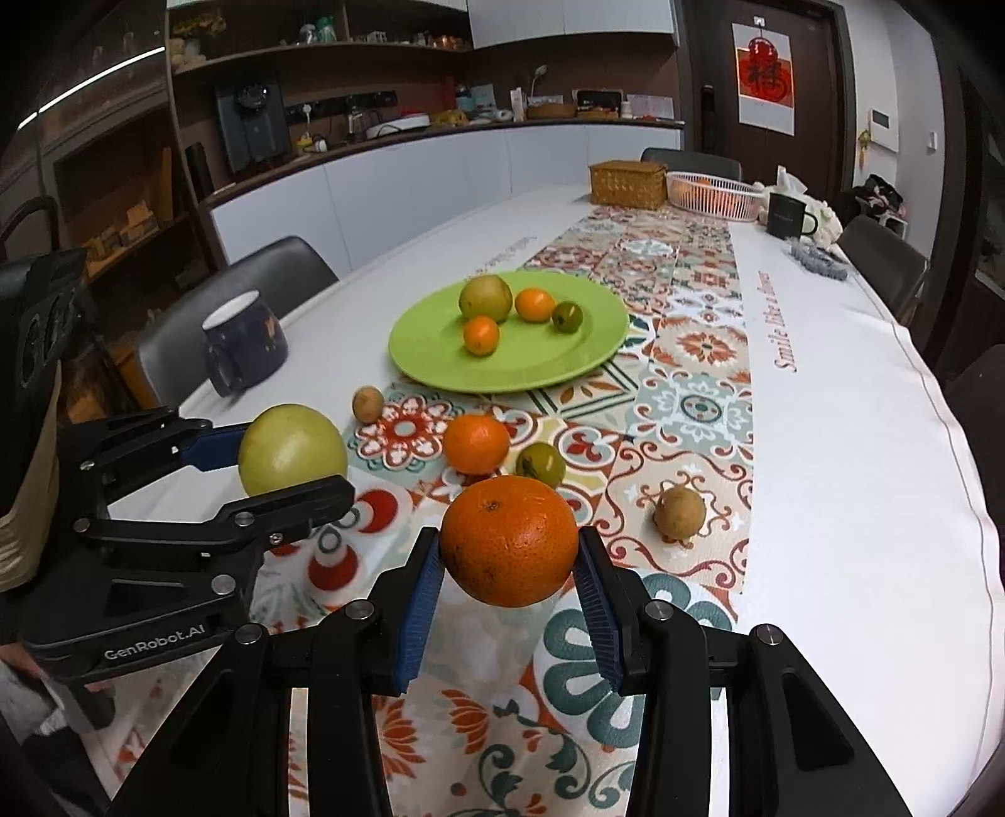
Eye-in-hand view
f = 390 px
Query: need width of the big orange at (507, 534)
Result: 3.9 cm
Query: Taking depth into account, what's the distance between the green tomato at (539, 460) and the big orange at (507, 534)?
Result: 11.4 cm
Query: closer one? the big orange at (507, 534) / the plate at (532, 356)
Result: the big orange
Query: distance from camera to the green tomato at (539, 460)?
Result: 21.1 cm
